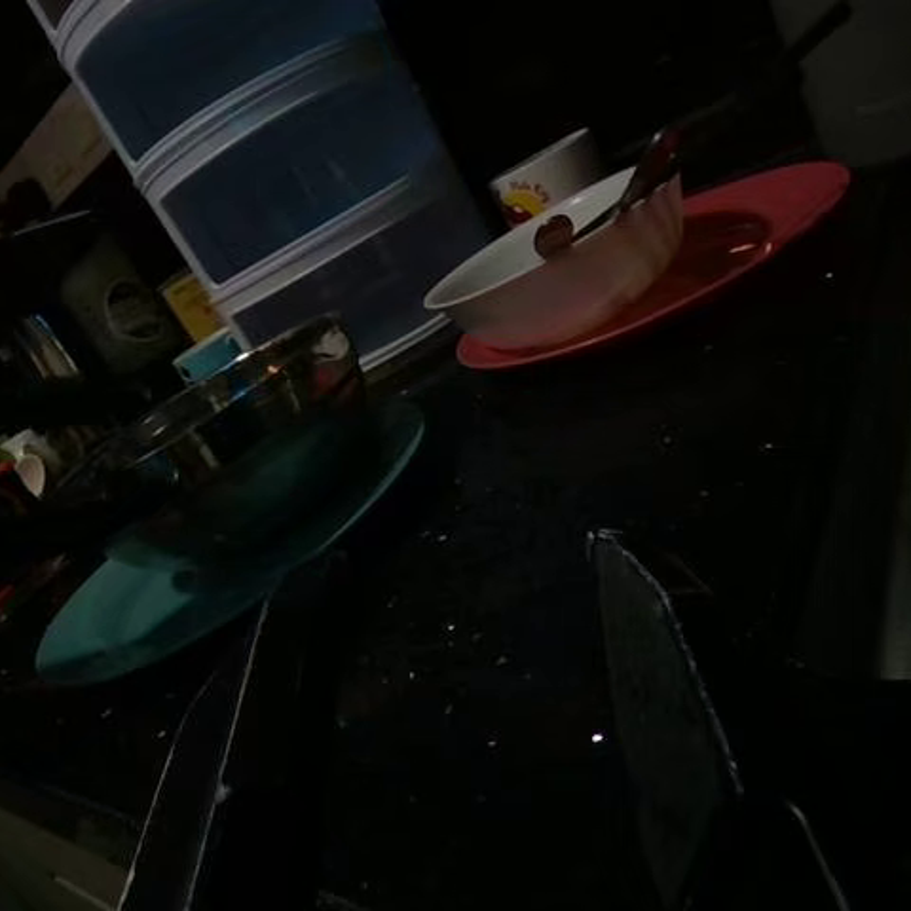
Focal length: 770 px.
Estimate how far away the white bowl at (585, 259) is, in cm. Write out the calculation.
Physical size ≈ 11.9 cm
Opposite edges: (464, 329), (682, 205)
Size in the image = √((682 - 464)² + (329 - 205)²) = 251 px
Depth = focal length · physical size / size in the image = 770 · 11.9 / 251 = 36.5 cm
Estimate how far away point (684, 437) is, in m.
0.257
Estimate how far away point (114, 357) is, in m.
0.791
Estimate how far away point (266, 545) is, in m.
0.341
